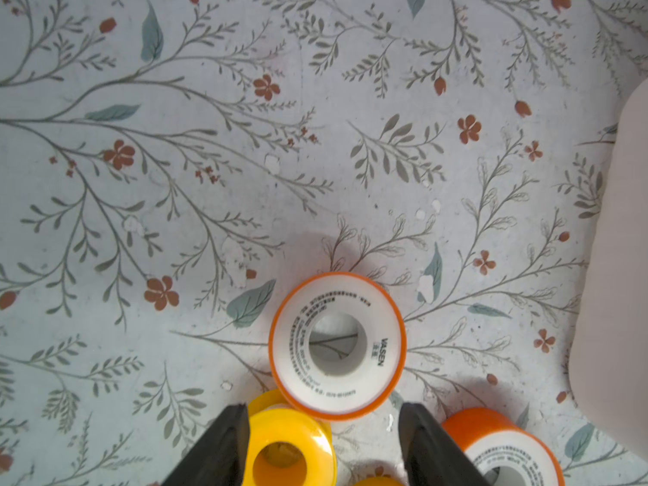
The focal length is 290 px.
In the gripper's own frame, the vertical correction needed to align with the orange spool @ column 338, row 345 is 0.033 metres down.
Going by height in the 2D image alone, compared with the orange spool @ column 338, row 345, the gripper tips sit lower.
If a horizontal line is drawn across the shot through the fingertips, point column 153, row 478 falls below it.
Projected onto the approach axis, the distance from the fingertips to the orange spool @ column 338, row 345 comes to 0.067 metres.
